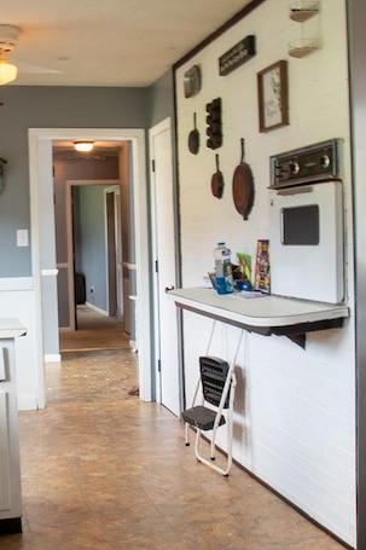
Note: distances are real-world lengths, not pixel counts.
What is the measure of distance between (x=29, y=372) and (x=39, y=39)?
7.92 feet

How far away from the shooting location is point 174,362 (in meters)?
5.06

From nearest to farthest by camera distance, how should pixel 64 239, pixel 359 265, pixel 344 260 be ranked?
pixel 359 265, pixel 344 260, pixel 64 239

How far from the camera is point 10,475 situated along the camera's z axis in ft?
10.0

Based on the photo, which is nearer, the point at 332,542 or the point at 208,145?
the point at 332,542

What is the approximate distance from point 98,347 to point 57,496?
14.6 feet

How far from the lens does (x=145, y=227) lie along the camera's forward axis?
217 inches

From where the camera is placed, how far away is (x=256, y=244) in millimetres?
3687

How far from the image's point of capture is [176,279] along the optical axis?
4.94m

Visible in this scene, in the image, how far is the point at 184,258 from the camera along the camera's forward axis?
4792mm

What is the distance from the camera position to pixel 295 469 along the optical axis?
3.40m

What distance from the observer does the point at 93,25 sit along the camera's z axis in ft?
12.8

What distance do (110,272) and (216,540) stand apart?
7369mm

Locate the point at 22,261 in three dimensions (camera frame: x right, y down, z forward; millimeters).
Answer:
(-1199, -99, 5351)

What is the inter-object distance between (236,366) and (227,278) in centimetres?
55

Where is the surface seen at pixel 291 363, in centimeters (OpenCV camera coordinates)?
(50, 41, 340)

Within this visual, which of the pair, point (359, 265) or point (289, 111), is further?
point (289, 111)

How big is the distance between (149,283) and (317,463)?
2574 mm

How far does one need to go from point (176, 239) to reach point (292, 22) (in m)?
1.96

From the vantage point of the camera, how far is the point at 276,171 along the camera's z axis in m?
3.36

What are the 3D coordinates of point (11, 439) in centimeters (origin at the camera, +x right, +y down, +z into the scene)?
(-73, 70, 305)

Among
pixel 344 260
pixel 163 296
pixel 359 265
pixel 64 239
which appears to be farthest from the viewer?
pixel 64 239

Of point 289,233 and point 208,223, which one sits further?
point 208,223
